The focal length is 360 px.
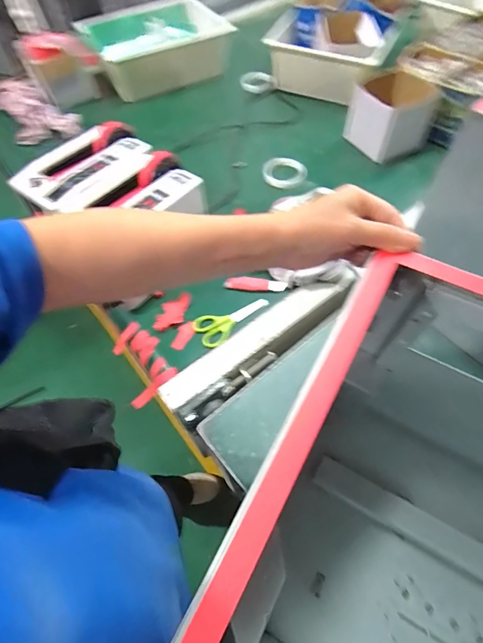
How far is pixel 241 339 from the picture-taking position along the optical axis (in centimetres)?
57.9

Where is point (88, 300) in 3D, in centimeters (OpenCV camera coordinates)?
(-12.3, -1.7, 28.8)

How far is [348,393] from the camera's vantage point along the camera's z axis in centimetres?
48.9

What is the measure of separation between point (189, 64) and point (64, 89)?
352mm

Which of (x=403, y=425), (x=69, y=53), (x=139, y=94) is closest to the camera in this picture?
(x=403, y=425)

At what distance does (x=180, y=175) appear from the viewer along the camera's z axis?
0.592 m

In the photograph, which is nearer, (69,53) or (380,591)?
(380,591)

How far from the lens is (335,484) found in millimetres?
467

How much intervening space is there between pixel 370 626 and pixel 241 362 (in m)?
0.352

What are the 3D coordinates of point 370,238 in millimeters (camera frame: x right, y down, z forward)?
(96, -62, 267)

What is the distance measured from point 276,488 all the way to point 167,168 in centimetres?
54.9

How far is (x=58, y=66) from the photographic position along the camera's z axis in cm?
91.7

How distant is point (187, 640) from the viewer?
16.3 cm

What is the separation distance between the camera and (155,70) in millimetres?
952

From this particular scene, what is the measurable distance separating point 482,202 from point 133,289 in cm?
42.8

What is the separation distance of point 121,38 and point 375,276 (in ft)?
3.788

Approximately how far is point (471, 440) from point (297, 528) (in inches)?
9.69

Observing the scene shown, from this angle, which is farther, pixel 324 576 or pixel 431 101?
pixel 431 101

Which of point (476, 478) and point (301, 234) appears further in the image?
point (476, 478)

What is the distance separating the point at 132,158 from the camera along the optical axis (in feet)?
2.077

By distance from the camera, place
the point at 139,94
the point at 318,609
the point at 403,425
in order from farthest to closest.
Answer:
the point at 139,94 > the point at 403,425 > the point at 318,609

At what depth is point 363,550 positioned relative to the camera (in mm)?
434

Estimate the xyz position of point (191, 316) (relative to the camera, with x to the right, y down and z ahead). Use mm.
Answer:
(-86, -8, 614)
